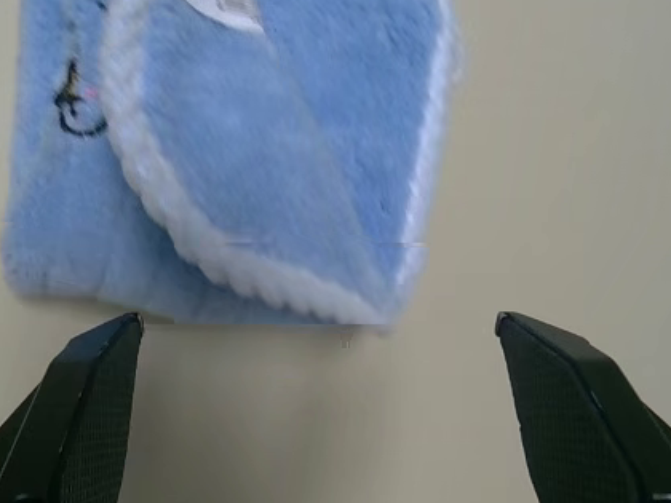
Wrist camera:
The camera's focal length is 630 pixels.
point-to-point distance the spot at pixel column 564, row 316–the spot at pixel column 559, row 447 (inches) ... 7.5
Euclidean distance the spot at pixel column 604, row 479 to the spot at pixel column 563, row 481 (inches) ... 0.5
far object the spot at pixel column 563, row 481 vs the spot at pixel column 564, row 316 ... spot at pixel column 564, row 316
the spot at pixel column 559, row 447 camera range (inches) ... 3.9
the spot at pixel column 582, row 358 range from camera (inches) ... 3.9
the spot at pixel column 588, row 328-the spot at pixel column 604, row 479 closer to camera ... spot at pixel column 604, row 479
